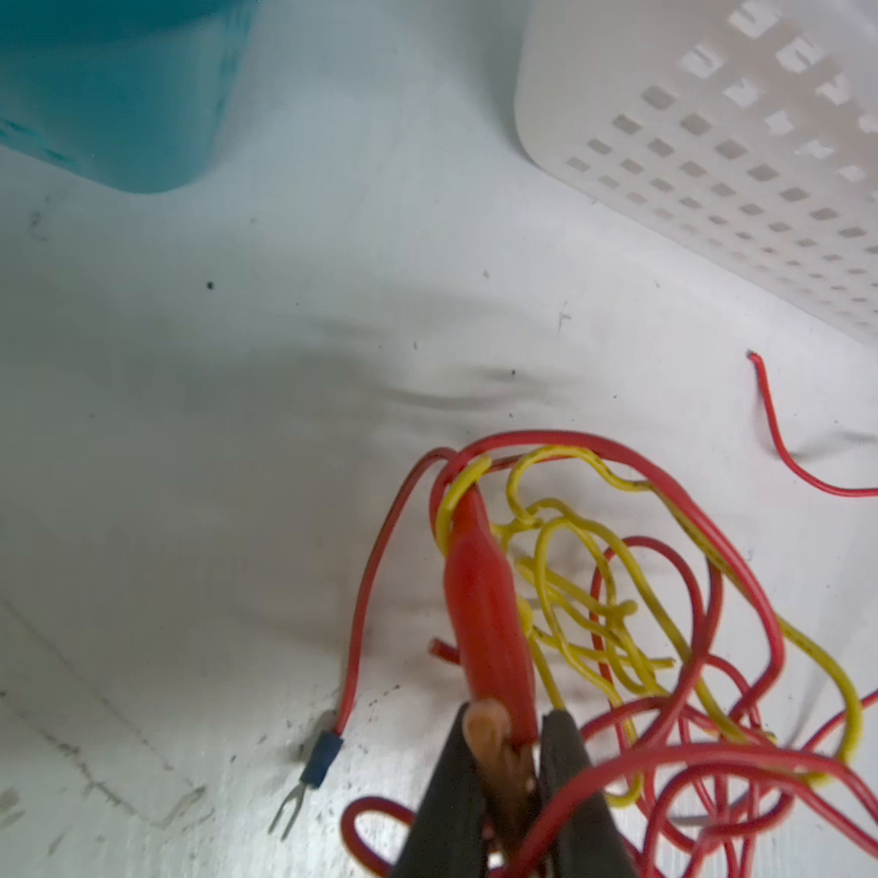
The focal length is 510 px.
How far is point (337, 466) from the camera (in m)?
0.136
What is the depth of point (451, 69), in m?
0.155
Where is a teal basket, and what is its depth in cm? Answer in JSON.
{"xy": [90, 83], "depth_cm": 7.2}
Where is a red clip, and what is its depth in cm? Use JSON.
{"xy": [494, 606], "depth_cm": 8.9}
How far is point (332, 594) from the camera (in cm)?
13.4
